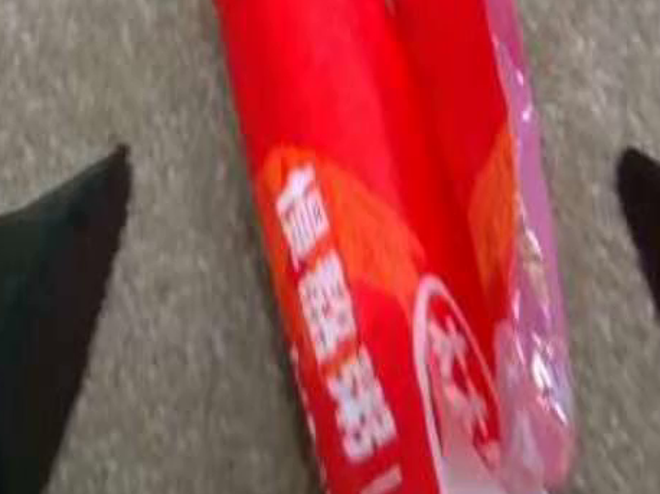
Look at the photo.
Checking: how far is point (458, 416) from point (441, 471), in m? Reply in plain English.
About 0.010 metres, straight-line.
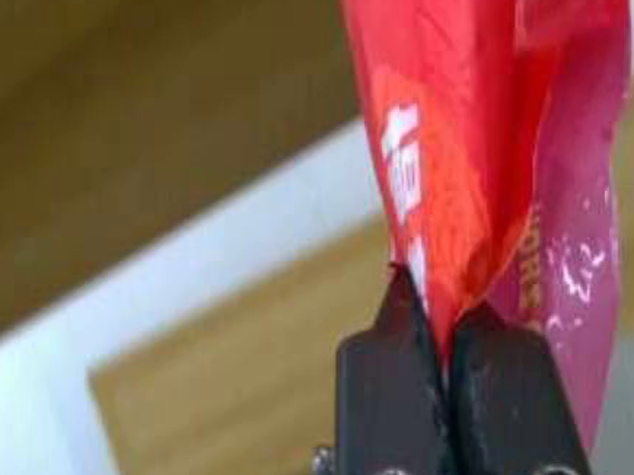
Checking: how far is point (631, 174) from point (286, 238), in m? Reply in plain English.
About 0.736 metres, straight-line.
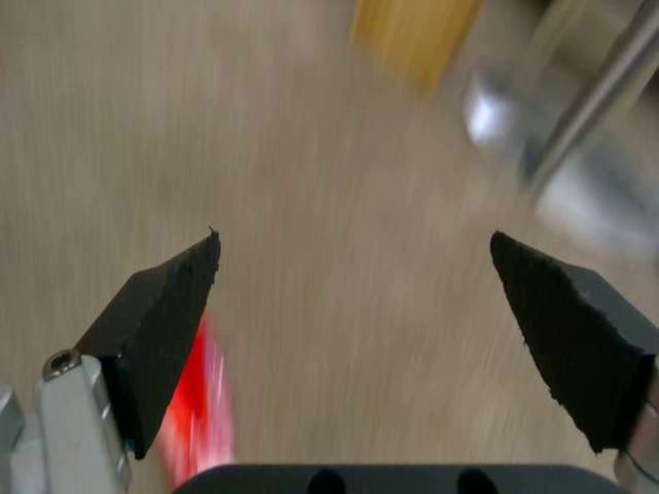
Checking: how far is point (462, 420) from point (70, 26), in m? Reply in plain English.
About 0.756 metres, straight-line.
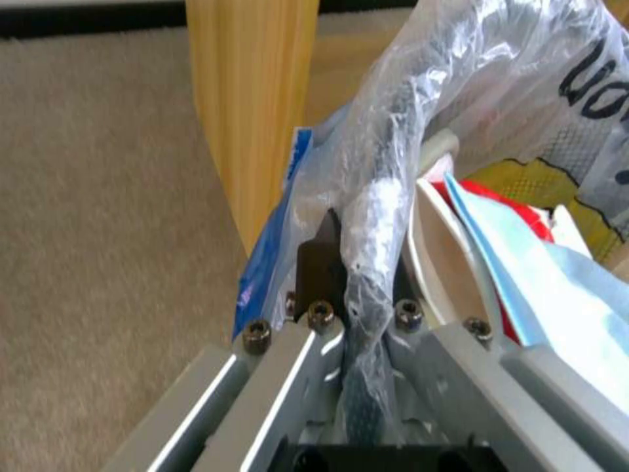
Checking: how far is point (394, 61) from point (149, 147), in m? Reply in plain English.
About 0.598 metres, straight-line.
